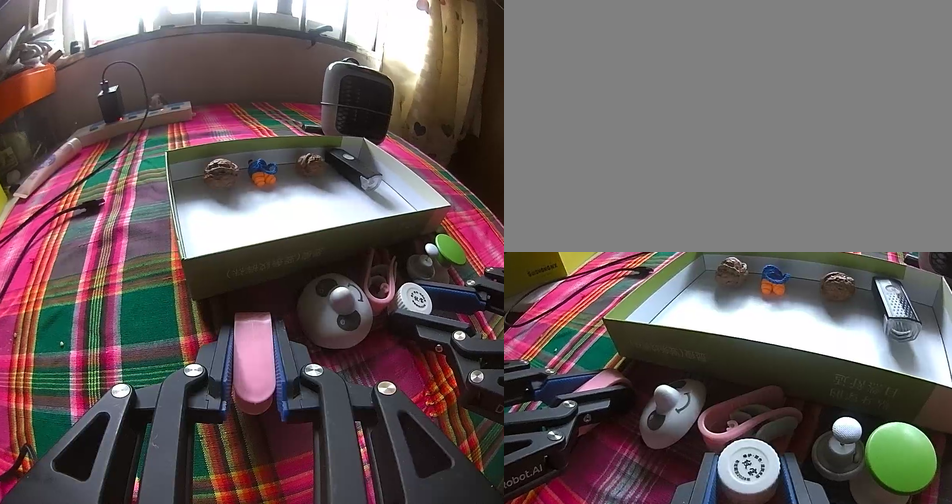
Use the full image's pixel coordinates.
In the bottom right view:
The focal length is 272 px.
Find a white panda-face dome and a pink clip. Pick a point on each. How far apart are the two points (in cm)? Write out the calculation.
White panda-face dome: pixel (674, 417), depth: about 12.7 cm
Pink clip: pixel (744, 415), depth: about 13.2 cm
Difference across the image: about 3.4 cm
Depth difference = 13.2 - 12.7 = 0.5 cm
Total distance = sqrt(difference across the image^2 + depth difference^2) = sqrt(3.4^2 + 0.5^2) = 3.4 cm
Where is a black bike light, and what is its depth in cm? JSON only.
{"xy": [898, 308], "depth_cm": 16.4}
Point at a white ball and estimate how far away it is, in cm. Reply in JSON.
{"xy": [846, 430], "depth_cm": 10.4}
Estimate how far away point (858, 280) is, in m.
0.22
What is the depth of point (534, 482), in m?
0.08
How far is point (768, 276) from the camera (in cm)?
21.2
